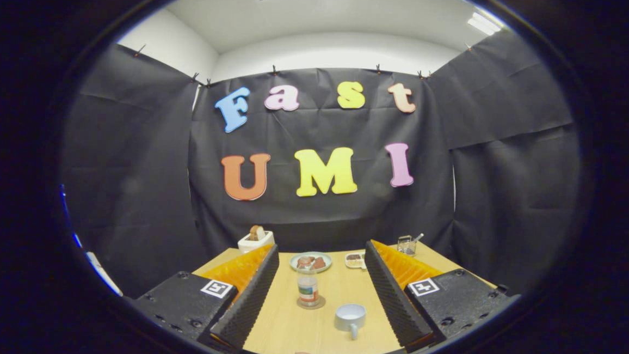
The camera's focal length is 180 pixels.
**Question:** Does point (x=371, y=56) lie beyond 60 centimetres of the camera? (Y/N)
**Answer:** Y

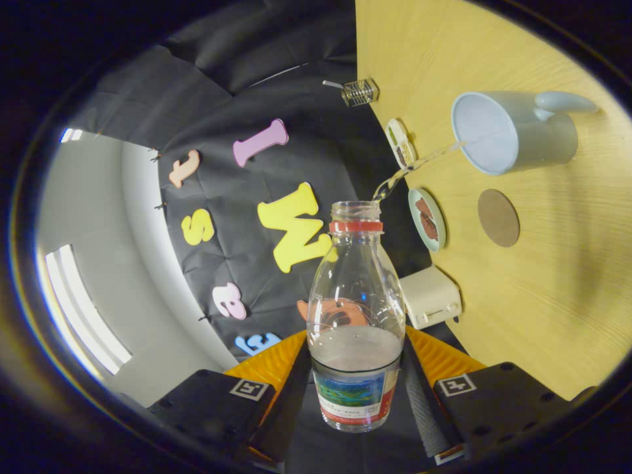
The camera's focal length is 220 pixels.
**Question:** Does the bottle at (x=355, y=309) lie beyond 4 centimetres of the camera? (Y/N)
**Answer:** Y

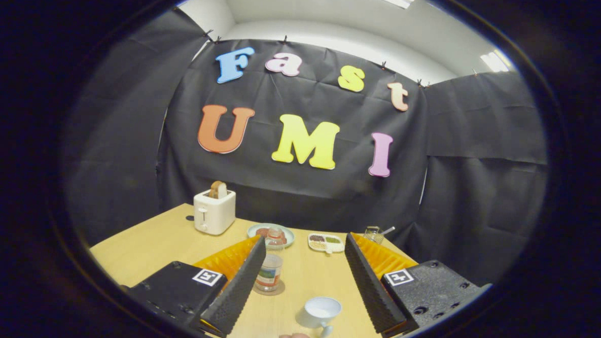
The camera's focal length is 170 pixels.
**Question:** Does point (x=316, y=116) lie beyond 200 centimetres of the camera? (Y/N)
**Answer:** N

